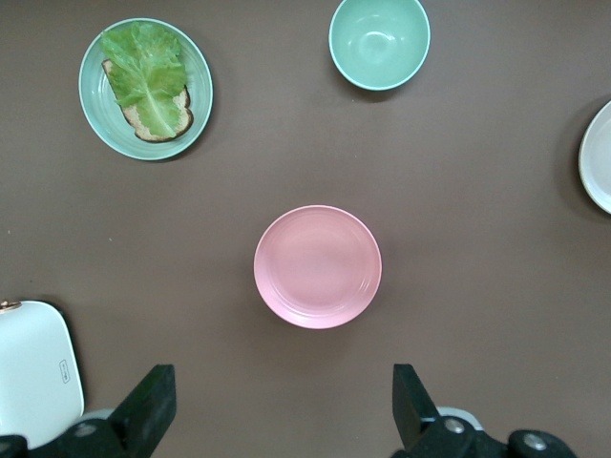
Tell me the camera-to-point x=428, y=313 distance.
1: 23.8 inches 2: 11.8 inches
1
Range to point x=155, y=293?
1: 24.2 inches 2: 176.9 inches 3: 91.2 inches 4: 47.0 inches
1
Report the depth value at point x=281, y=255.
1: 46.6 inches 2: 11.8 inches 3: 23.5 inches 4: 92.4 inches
3
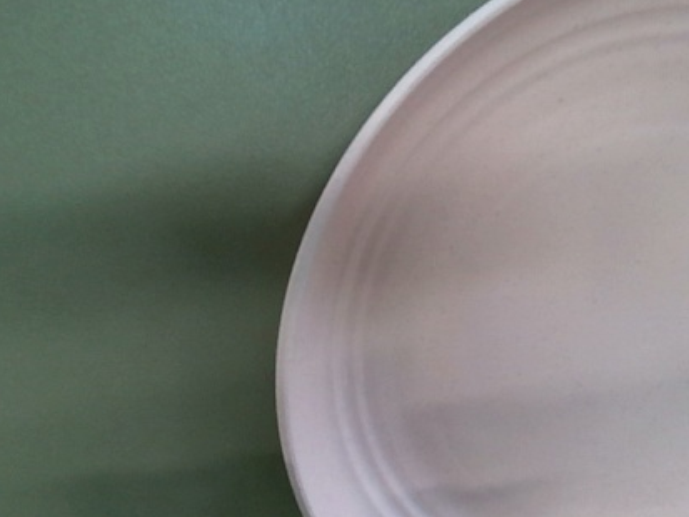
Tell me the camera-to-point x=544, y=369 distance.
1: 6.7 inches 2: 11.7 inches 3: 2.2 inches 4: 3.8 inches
1
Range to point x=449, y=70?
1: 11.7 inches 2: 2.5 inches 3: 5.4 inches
3
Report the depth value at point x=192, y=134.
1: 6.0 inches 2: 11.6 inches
1
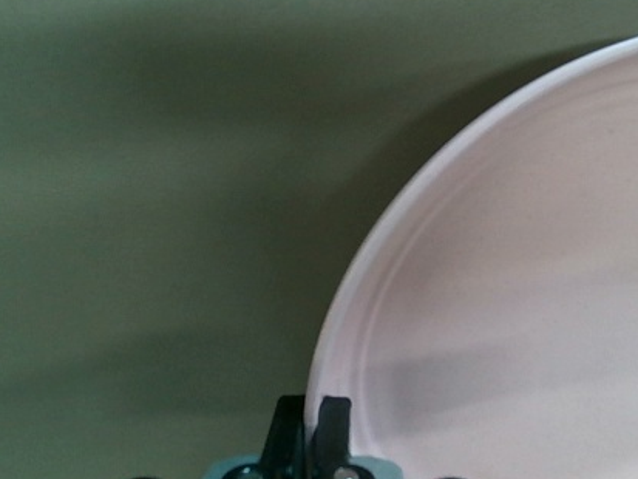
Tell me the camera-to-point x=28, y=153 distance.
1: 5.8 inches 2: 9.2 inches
1
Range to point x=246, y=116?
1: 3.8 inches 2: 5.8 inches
2
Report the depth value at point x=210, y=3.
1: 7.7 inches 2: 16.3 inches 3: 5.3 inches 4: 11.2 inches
3
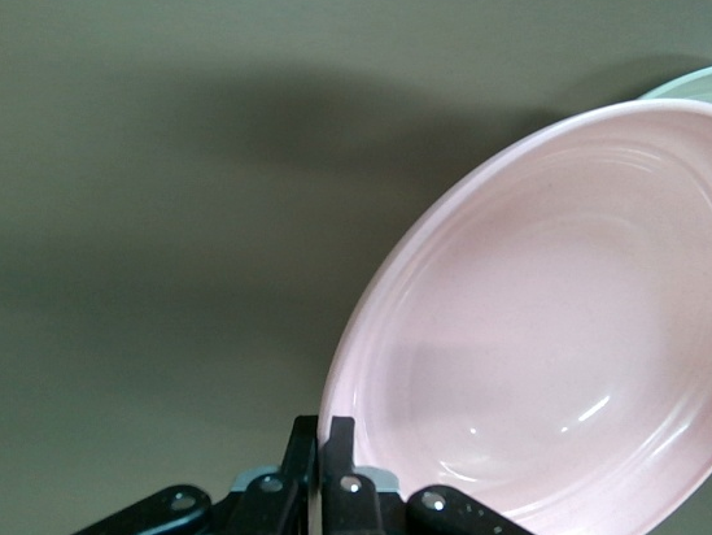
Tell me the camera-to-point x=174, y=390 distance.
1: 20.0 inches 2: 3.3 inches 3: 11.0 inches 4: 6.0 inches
3
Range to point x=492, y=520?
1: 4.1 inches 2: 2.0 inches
1
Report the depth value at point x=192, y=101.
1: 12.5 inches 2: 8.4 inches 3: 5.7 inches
2
